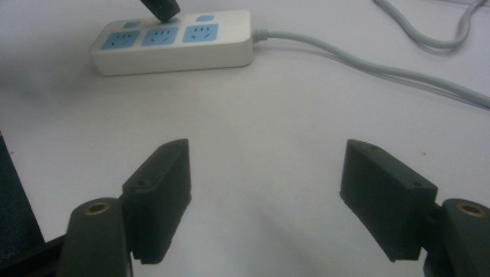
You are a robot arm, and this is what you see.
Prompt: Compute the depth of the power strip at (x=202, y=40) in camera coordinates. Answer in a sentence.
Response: In this image, the depth of the power strip at (x=202, y=40) is roughly 0.240 meters.

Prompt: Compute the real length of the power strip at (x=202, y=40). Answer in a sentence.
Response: At its longest, the power strip at (x=202, y=40) measures roughly 0.162 meters.

